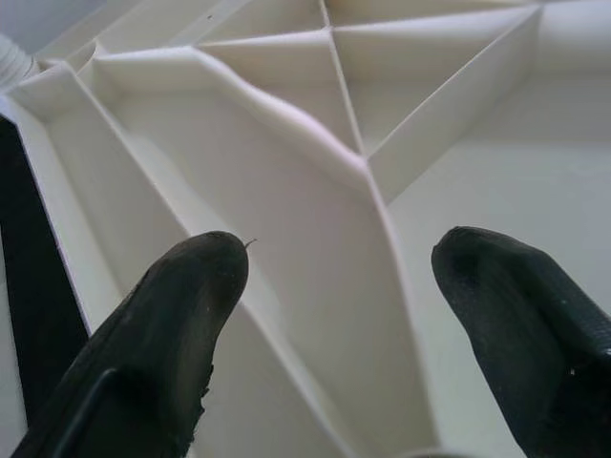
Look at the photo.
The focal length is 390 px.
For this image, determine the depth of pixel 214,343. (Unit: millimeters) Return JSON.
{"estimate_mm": 88}
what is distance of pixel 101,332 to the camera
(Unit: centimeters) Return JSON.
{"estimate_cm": 6.2}
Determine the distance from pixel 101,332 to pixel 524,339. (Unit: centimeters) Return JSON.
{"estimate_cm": 6.9}
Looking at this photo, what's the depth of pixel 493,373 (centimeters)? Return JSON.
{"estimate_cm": 7.6}
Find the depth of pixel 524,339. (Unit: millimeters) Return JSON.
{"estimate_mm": 66}
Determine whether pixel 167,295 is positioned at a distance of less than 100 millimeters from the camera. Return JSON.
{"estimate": true}
